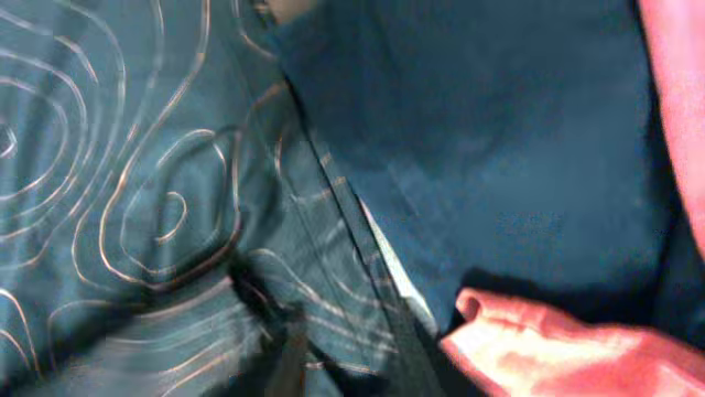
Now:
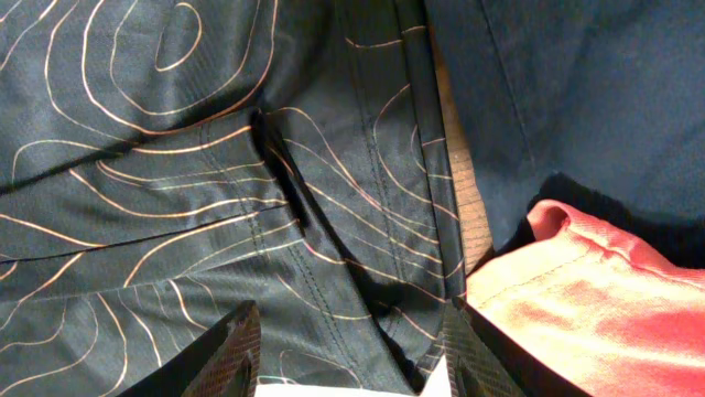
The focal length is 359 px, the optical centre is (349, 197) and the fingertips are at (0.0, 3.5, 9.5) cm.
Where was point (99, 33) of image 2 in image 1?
[112, 219]
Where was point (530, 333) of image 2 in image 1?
out of view
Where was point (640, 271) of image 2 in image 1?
[549, 339]
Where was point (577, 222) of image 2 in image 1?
[489, 308]
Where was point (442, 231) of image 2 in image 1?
[394, 325]
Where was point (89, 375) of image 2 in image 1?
out of view
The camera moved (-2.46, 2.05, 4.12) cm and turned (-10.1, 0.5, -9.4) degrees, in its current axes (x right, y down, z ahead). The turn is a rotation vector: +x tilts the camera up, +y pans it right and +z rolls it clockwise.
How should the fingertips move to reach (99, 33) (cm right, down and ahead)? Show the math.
Same point in image 1: (112, 219)
Lens distortion: small
Without the rotation = (112, 219) rotated by (10.1, -0.5, 9.4) degrees = (109, 115)
Shift in y = 115 − 33 = 82 px
Pixels from centre = 115 − 197 = -82 px
Depth = (focal length × move down − pixels from centre × move ahead) / shift = (359 × 2.05 − (-82) × 4.12) / 82 = (735.95 − (-337.84)) / 82 = 1073.79 / 82 = 13.1 cm
Right of the camera ≈ -9.3 cm
Down from the camera ≈ -6.0 cm
Offset = (right, down, depth) − fingertips = (-9.3, -6.0, 13.1) − (0.0, 3.5, 9.5) = (-9.3, -9.5, 3.6) cm
Between the fingers? no
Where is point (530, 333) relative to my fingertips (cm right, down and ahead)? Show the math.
Same point in image 1: out of view, so can't triangulate
Estimated depth ≈ 14.3 cm
Right of the camera = (x − centre x) × depth / focal length = (530 − 349) × 14.3 / 359 = 7.2 cm
Down from the camera = (y − centre y) × depth / focal length = (333 − 197) × 14.3 / 359 = 5.4 cm
Offset = (right, down, depth) − fingertips = (7.2, 5.4, 14.3) − (0.0, 3.5, 9.5) = (7.2, 1.9, 4.8) cm
Between the fingers? no
